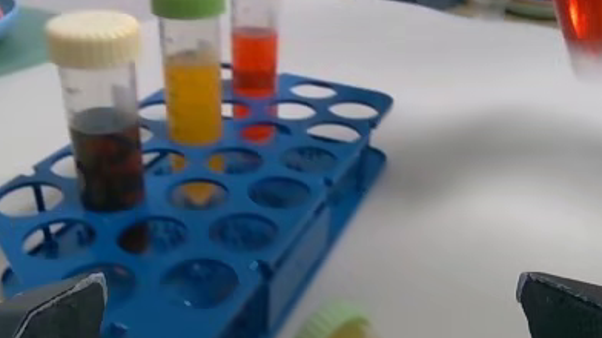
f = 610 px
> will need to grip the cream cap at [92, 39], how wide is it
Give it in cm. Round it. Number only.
3
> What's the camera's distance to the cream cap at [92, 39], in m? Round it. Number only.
0.21
